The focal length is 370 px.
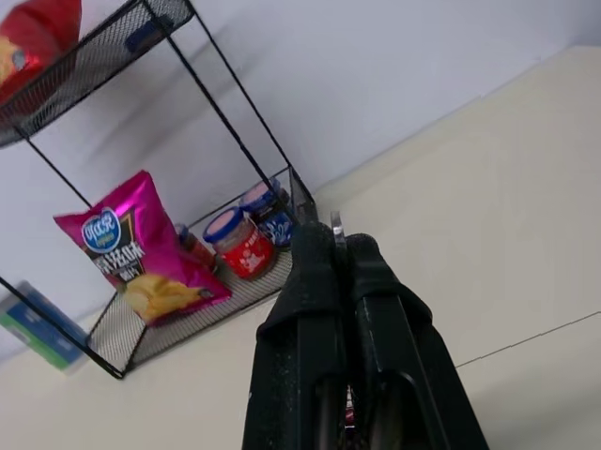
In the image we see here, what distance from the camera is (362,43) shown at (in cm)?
49.0

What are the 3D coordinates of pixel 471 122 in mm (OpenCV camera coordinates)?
(230, -135, 484)

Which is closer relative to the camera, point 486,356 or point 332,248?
point 332,248

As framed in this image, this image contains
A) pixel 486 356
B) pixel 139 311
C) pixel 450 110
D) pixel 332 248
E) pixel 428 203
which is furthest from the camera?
pixel 450 110

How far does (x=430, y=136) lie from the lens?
1.696 feet

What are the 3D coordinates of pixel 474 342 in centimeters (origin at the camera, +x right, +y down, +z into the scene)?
(11.5, 7.6, 23.7)

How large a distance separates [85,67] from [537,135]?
1.549 feet

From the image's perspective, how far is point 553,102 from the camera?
41.6 centimetres

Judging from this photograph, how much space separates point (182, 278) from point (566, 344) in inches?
14.25

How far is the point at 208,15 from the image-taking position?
470mm

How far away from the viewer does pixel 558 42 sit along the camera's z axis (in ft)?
1.625

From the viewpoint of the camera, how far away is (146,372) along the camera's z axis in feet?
1.388

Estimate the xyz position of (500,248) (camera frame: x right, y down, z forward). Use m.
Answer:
(0.159, 0.019, 0.287)

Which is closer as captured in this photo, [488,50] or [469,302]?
[469,302]

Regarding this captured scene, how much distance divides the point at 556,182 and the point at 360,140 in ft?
0.931

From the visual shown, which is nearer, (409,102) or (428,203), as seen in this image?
(428,203)

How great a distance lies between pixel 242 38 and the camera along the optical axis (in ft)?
1.588

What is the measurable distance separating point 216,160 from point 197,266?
18.3 centimetres

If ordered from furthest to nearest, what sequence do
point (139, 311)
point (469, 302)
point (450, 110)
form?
1. point (450, 110)
2. point (139, 311)
3. point (469, 302)

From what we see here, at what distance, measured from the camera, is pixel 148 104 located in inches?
20.43

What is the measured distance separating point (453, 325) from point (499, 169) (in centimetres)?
19.6

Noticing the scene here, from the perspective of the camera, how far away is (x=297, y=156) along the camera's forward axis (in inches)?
21.93

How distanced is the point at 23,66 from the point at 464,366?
0.465 metres
